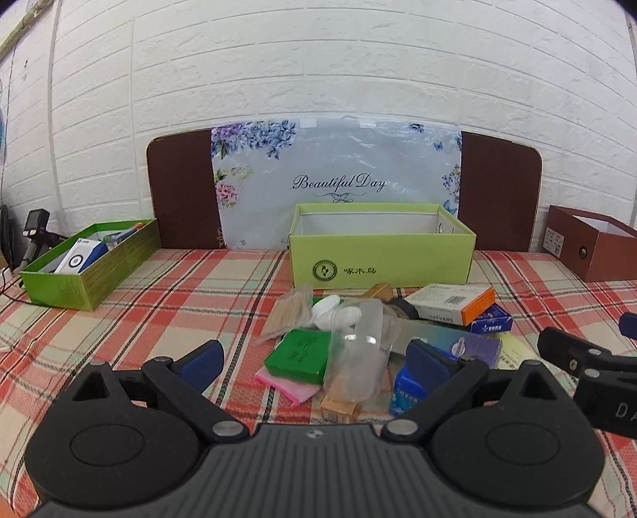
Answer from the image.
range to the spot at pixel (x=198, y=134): 51.4 cm
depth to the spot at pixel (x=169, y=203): 58.0 cm
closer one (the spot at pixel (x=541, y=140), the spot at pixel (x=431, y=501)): The spot at pixel (x=431, y=501)
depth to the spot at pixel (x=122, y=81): 47.1 cm
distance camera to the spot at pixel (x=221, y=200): 56.3 cm
